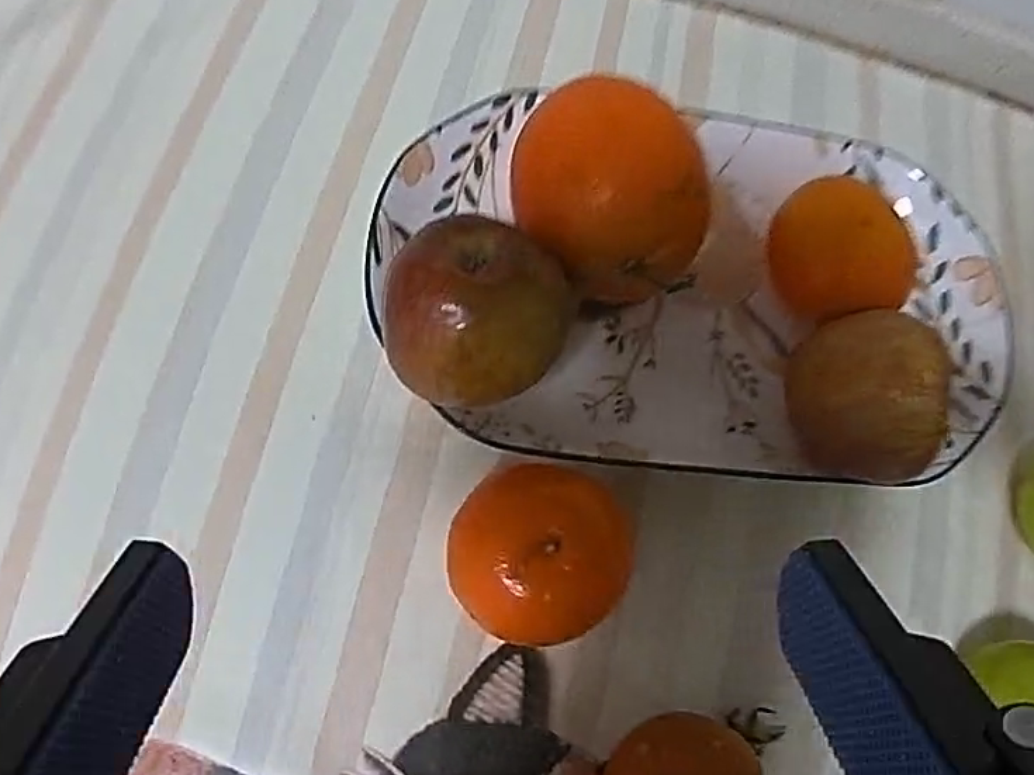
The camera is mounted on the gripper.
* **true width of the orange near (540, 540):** 6.2 cm
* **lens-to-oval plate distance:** 33.7 cm
